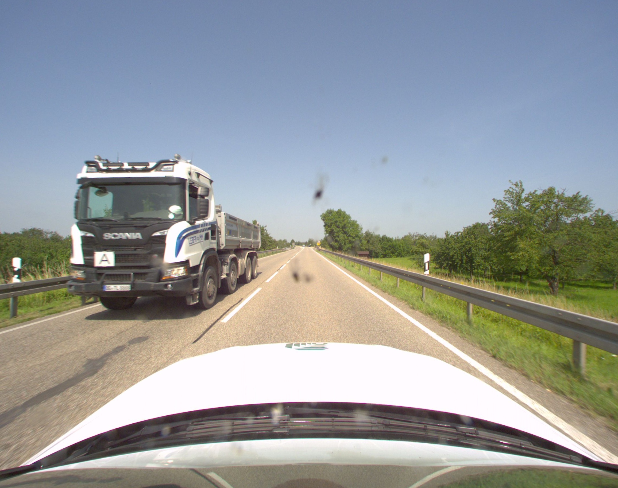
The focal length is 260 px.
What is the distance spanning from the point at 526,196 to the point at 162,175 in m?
29.7

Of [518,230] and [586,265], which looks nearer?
[518,230]

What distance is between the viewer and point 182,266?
5993 mm

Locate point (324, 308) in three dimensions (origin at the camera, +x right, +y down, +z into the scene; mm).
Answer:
(356, 1563, 6300)

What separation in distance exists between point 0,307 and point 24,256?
88.0 ft

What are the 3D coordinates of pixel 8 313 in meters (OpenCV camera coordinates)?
(-7.80, 1.79, 6.51)

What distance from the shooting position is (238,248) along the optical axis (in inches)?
381

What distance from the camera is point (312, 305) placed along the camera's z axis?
6.52m

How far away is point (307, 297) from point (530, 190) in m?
24.8

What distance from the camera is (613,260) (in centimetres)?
2013

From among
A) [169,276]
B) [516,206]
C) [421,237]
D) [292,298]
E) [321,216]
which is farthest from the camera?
[421,237]

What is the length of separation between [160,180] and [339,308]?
5.23m

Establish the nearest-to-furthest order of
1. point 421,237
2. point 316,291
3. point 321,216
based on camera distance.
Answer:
point 316,291, point 321,216, point 421,237

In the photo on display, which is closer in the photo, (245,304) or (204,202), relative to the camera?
(245,304)

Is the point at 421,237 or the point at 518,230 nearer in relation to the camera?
the point at 518,230

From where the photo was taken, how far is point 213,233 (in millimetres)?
6695

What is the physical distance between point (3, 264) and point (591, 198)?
47.2 meters

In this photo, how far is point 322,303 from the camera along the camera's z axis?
22.4ft

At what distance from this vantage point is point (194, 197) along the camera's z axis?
25.7 ft

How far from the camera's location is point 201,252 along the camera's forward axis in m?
6.14

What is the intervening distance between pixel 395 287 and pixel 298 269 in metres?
8.74

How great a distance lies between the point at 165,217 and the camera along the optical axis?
752cm

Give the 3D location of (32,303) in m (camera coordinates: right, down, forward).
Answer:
(-8.17, 1.72, 7.42)
